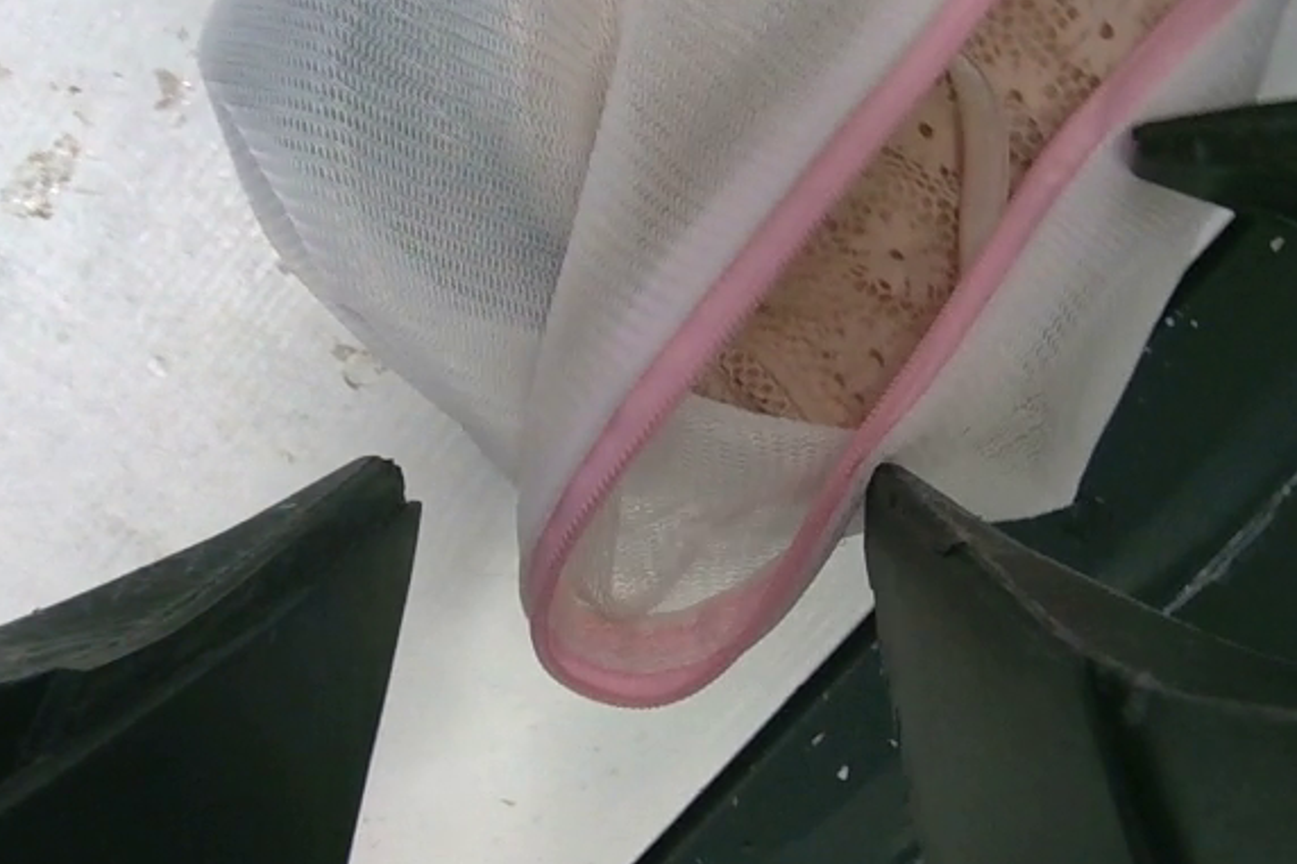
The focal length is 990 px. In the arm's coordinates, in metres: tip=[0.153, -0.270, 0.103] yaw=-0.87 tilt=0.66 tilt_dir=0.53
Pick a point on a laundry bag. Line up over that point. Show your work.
Laundry bag: pixel (688, 85)
Going straight down, the gripper lands at: (632, 481)
Error right in the picture ≈ 0.008 m
Error up in the picture ≈ 0.057 m
Picture right, in the arm's axes = (cos(yaw), sin(yaw)) = (cos(-0.87), sin(-0.87)) = (0.645, -0.764)
Picture up, in the arm's axes = (-sin(yaw), cos(yaw)) = (0.764, 0.645)
Move = error right × picture right + error up × picture up = 0.008 × (0.645, -0.764) + 0.057 × (0.764, 0.645) = (0.049, 0.031) m
New position = tip + move = (0.153, -0.270) + (0.049, 0.031) = (0.202, -0.239) m
Length of the move = √(0.049² + 0.031²) = 0.058 m
Lined up before moving (within 0.02 m)? 0.058 ≥ 0.02, so no
